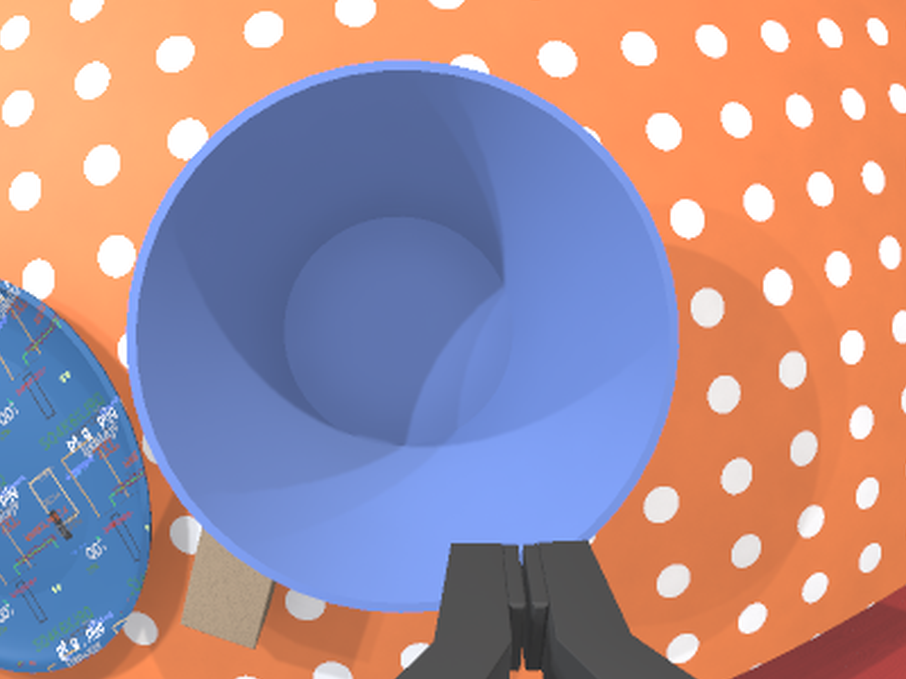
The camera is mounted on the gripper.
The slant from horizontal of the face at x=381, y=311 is 0 degrees.
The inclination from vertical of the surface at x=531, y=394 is 22 degrees.
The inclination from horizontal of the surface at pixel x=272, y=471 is 68 degrees.
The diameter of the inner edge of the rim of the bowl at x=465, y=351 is 22 cm.
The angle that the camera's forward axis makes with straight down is 7 degrees.
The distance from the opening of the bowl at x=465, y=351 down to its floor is 11 cm.
